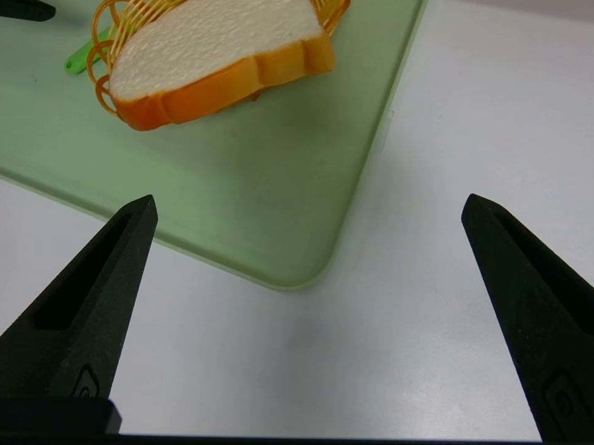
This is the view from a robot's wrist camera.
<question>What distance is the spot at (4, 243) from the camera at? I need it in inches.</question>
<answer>12.6 inches</answer>
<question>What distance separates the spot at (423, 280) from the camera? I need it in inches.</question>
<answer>10.2 inches</answer>
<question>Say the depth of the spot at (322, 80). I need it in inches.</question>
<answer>11.2 inches</answer>
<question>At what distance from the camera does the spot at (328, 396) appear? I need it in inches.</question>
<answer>10.2 inches</answer>
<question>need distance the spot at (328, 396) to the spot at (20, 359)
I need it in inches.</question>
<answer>8.9 inches</answer>
